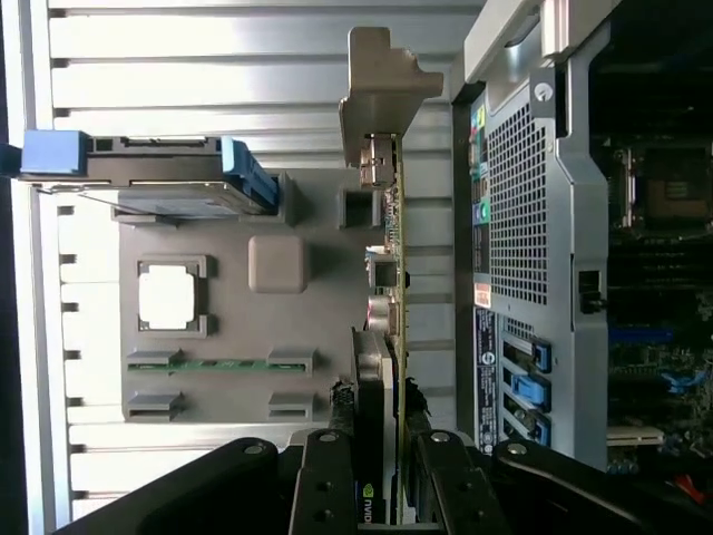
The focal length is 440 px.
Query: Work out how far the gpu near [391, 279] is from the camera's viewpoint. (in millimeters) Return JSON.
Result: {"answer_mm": 145}
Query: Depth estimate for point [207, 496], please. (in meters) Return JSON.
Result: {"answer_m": 0.085}
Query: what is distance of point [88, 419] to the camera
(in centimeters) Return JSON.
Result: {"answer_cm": 36.6}
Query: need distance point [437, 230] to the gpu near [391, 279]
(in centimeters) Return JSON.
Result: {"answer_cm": 23.1}
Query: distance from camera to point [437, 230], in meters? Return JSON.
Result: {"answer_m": 0.366}
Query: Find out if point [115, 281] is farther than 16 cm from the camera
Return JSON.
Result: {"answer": true}
